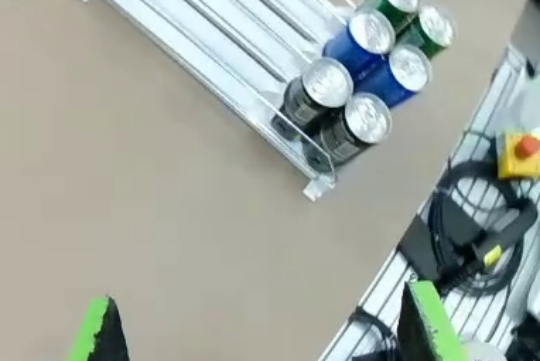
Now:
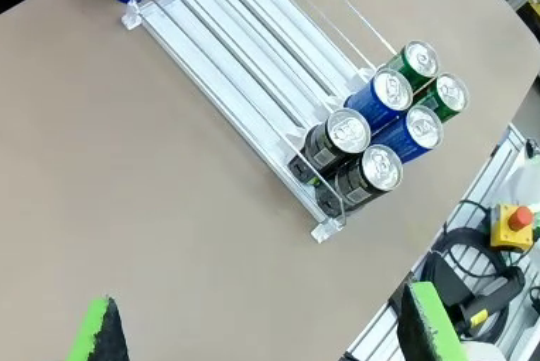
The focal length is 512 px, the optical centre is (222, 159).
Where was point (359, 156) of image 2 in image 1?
[341, 109]
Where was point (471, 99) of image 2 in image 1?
[459, 31]
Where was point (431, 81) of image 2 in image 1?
[414, 16]
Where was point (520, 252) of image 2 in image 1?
[531, 181]
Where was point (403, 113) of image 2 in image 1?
[386, 56]
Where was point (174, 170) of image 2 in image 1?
[149, 145]
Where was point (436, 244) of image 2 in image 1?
[441, 181]
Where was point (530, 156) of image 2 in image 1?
[532, 77]
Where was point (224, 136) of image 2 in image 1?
[197, 101]
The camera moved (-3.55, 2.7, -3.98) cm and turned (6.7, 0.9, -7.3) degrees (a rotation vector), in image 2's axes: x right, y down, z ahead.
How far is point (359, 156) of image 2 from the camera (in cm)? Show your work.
Match in image 1: (341, 109)
Lens distortion: small
With the camera's turn undone = (341, 109) rotated by (-6.7, -0.9, 7.3) degrees = (334, 184)
Parallax in y = 184 - 156 = 28 px
Pixels from centre = 184 - 159 = 25 px
Depth = (focal length * move down - pixels from centre * move ahead) / parallax = (512 * 2.7 - 25 * (-3.98)) / 28 = (1382.4 - (-99.5)) / 28 = 1481.9 / 28 = 52.9 cm
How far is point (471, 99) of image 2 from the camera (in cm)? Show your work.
Match in image 1: (459, 31)
Lens distortion: too large to triangulate
Estimated depth: about 78.6 cm
